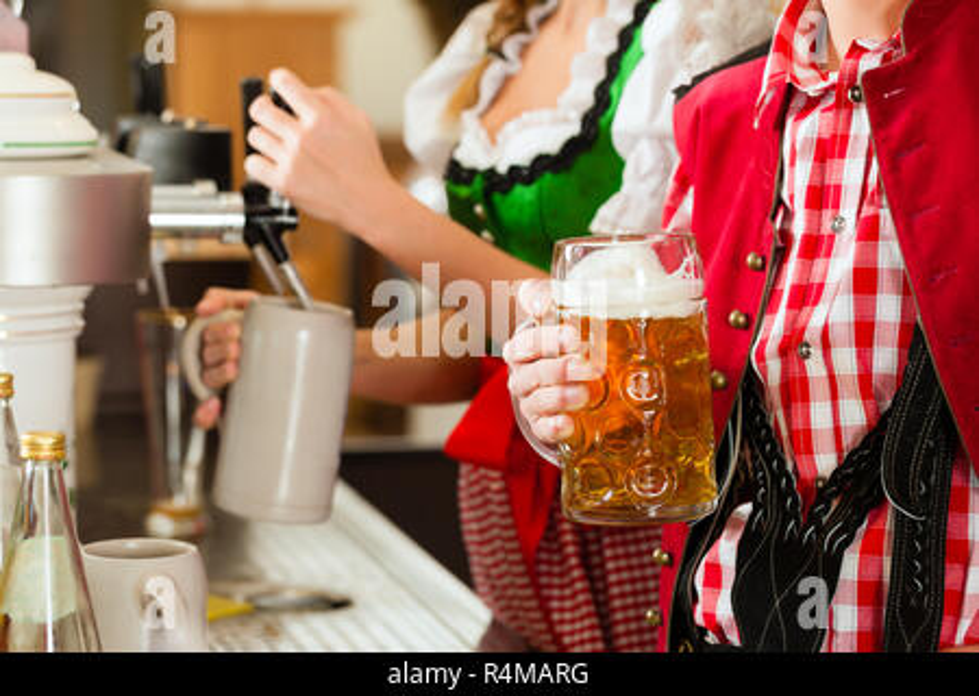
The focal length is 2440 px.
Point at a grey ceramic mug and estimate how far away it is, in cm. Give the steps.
Position in the image: (281, 409)
Edge pixels: (275, 520), (286, 301)
Size in the image = sqrt((286 - 275)^2 + (520 - 301)^2) = 219 px
Real size ≈ 17.5 cm
Distance from the camera = focal length * real size / size in the image = 2440 * 17.5 / 219 = 195.0 cm
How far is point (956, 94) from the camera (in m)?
1.719
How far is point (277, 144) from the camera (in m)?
1.942
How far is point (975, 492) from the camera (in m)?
1.778
